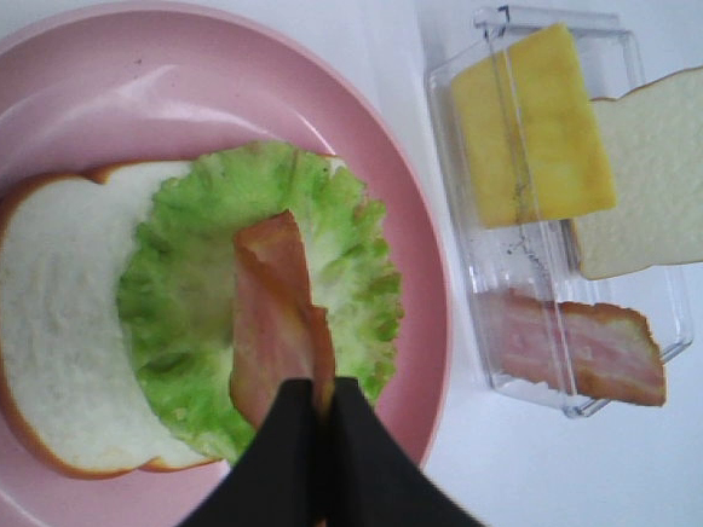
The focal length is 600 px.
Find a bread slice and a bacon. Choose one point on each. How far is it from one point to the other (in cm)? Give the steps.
Bread slice: at (652, 126), depth: about 32.8 cm
Bacon: at (612, 349), depth: about 25.1 cm
Difference in the image plane: about 12.6 cm
Depth difference = 32.8 - 25.1 = 7.7 cm
Total distance = sqrt(difference in the image plane^2 + depth difference^2) = sqrt(12.6^2 + 7.7^2) = 14.8 cm
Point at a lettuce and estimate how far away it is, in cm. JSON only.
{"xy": [177, 284], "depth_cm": 18.8}
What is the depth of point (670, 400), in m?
0.446
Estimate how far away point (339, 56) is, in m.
0.278
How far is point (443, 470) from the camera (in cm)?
29.8
